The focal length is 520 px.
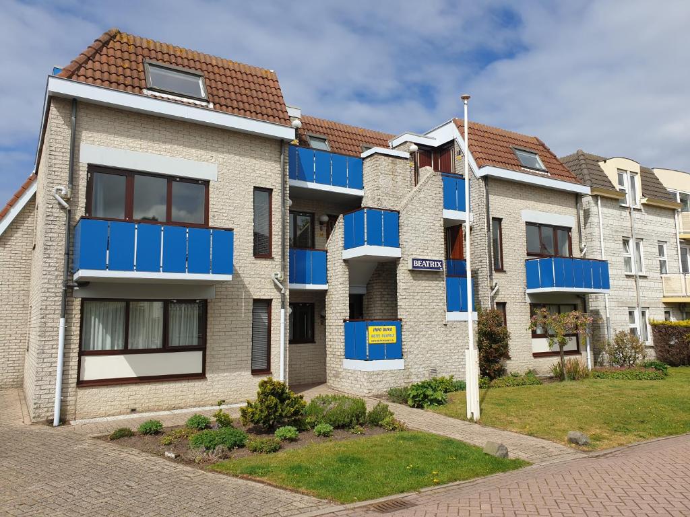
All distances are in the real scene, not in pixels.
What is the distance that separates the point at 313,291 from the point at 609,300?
13719mm

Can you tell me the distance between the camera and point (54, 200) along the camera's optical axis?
1210 centimetres

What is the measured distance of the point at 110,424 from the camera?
457 inches

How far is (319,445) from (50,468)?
4449 mm

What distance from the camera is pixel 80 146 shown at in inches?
494

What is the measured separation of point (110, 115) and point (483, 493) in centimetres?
1190

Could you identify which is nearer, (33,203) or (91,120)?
(91,120)

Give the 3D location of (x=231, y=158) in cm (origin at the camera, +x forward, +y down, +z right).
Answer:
(1466, -283, -321)

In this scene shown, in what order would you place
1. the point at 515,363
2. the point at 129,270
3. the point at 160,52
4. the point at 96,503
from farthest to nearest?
the point at 515,363 > the point at 160,52 > the point at 129,270 > the point at 96,503

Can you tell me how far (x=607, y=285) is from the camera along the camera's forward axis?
21.3 m

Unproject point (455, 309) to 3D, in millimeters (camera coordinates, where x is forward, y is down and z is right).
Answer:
(17703, 1738, 3787)

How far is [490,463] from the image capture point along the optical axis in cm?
880

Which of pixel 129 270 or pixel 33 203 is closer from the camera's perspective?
pixel 129 270

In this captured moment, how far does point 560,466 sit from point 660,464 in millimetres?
1712

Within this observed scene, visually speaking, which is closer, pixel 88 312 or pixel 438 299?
pixel 88 312

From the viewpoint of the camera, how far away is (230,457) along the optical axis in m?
9.04

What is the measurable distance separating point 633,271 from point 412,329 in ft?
46.0

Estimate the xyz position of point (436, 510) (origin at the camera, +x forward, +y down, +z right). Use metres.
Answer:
(6.74, 3.28, 1.19)

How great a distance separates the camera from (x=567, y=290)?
2011 cm

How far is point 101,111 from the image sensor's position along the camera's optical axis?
12906 mm

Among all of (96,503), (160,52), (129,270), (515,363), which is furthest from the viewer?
(515,363)

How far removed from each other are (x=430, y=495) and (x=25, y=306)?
14942 millimetres

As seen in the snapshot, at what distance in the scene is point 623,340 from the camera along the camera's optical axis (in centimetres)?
2177
